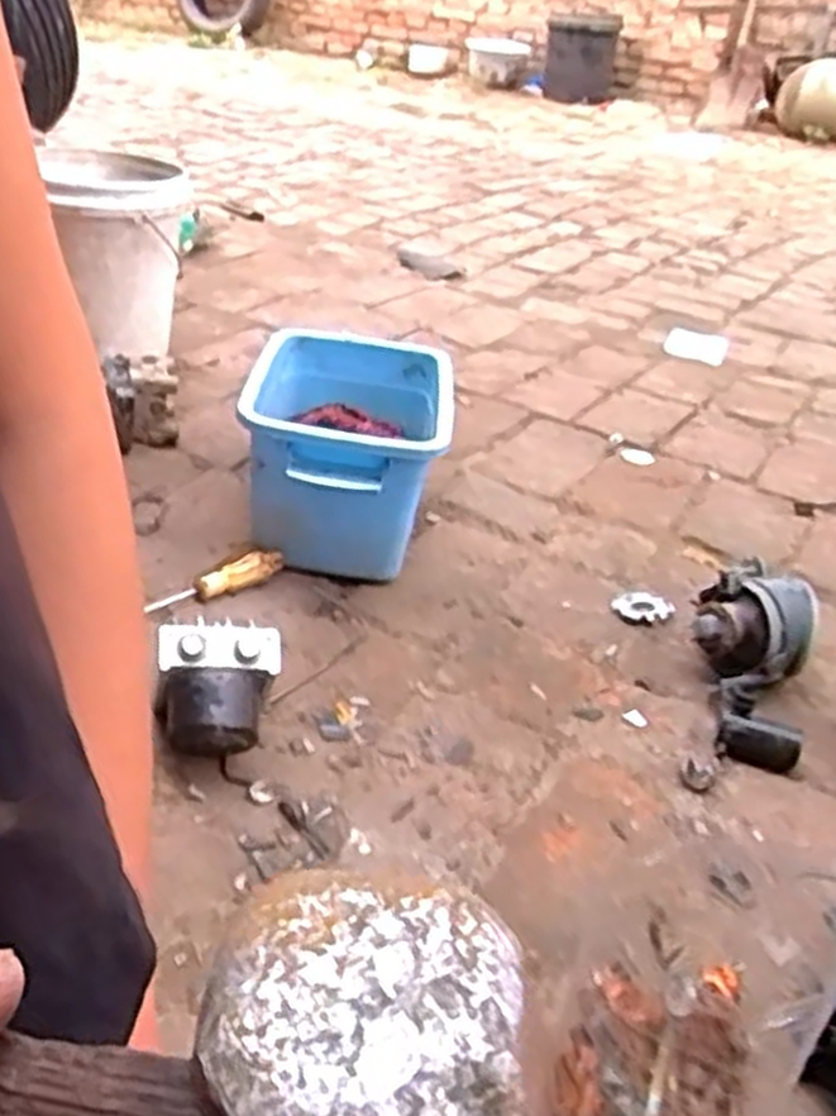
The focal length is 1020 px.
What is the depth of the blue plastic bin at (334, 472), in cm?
105.6
